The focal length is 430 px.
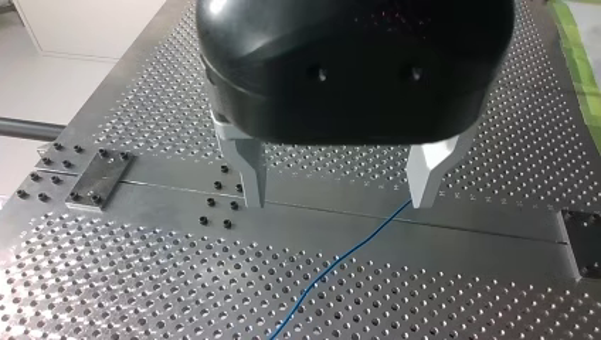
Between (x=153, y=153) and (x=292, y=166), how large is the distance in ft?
0.651

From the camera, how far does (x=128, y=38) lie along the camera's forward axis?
1.847 metres

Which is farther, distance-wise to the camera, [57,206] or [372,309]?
[57,206]

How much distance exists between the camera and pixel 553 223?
54.7cm

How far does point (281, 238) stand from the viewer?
0.522m

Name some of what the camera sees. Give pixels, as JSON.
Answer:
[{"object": "thin blue cable", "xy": [340, 258]}]

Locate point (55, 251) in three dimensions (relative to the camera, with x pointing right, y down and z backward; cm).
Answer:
(-28.8, 7.9, -50.0)

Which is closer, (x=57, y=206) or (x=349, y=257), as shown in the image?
(x=349, y=257)

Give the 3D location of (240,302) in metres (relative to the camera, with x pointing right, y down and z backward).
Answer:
(-0.070, 0.128, -0.464)

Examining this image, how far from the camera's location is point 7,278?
476 millimetres

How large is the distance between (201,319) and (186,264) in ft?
0.234

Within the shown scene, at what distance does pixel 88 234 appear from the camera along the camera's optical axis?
0.518 m

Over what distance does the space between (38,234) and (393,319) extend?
1.388ft

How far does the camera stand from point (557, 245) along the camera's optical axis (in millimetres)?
525

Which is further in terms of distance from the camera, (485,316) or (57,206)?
(57,206)

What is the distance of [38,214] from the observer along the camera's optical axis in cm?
53.4

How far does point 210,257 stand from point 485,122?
18.28 inches

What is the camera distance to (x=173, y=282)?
478 mm
